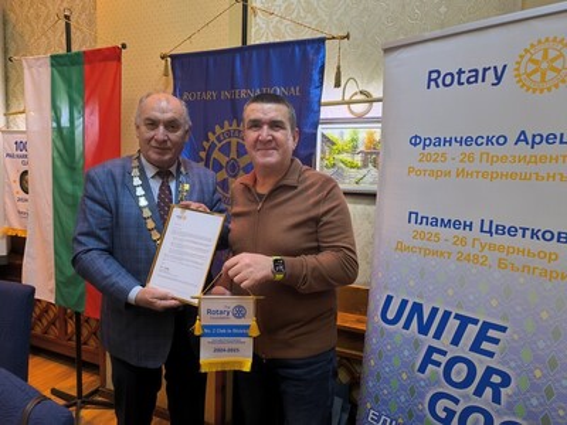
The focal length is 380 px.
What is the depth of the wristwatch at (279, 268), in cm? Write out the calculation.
Edges: (278, 256), (278, 280)
Physical size ≈ 7.2 cm
Size in pixels = 280 - 256 = 24 px
Distance from the camera = focal length × physical size / size in pixels = 380 × 7.2 / 24 = 114.0 cm
